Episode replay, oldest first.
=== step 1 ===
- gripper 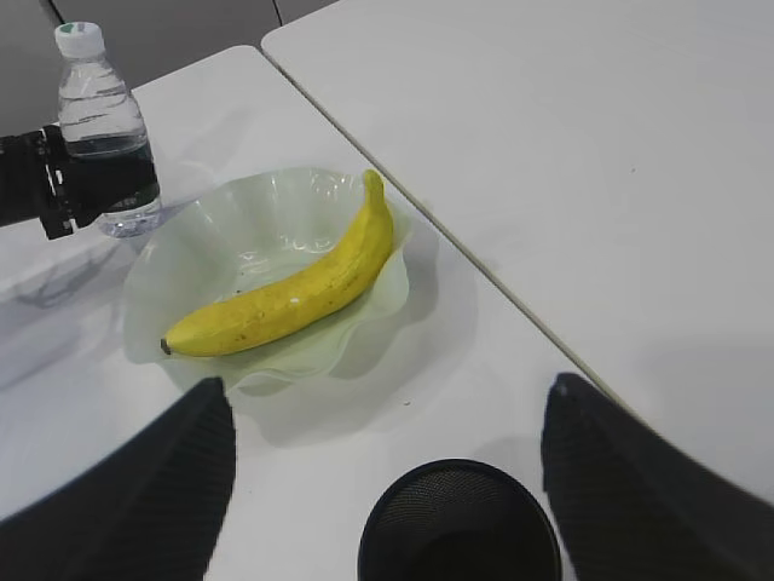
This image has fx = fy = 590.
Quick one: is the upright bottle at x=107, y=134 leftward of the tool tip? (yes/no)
Yes.
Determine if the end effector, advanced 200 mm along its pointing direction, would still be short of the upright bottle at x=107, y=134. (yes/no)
Yes.
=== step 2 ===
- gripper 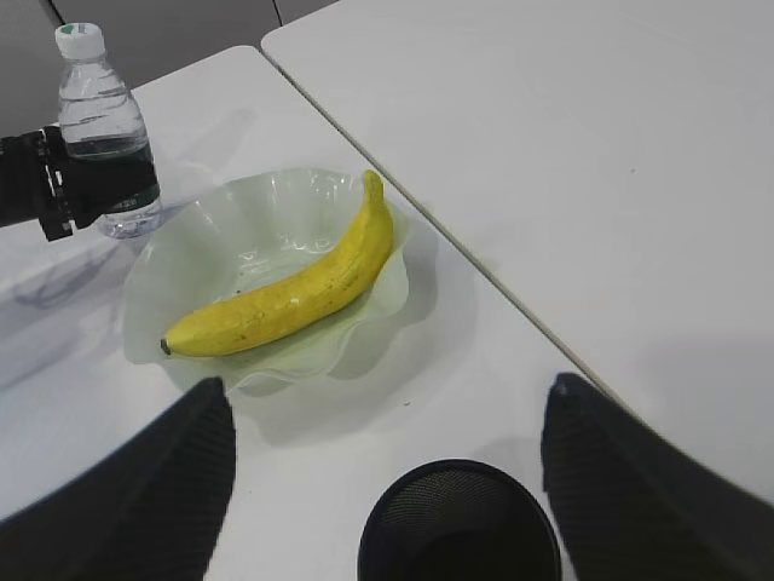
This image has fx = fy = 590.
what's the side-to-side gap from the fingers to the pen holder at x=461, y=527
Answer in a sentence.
I need to move sideways to line up with the pen holder at x=461, y=527, and the move is 43 mm right.
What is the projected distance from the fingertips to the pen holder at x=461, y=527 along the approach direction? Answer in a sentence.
Only counting the approach direction, the pen holder at x=461, y=527 is forward of the fingertip plane by 132 mm.
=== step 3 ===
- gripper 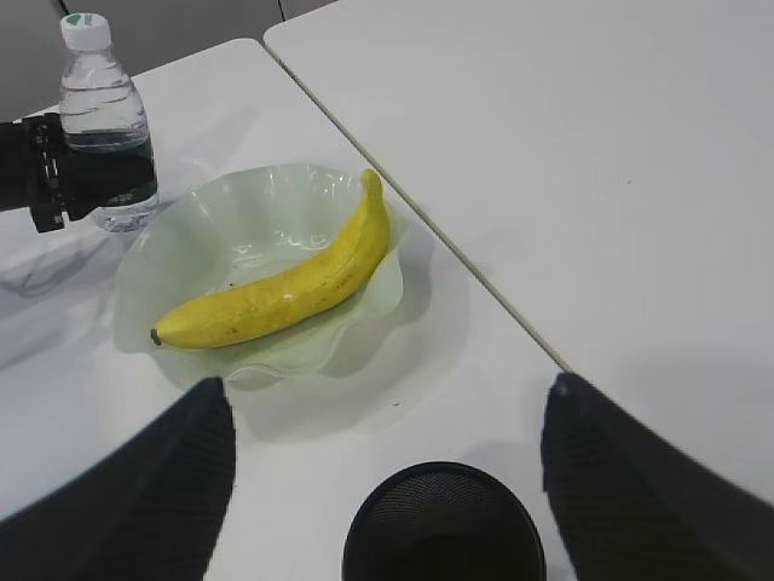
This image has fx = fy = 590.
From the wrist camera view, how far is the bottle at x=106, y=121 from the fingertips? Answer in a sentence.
The separation between the fingertips and the bottle at x=106, y=121 measures 434 mm.
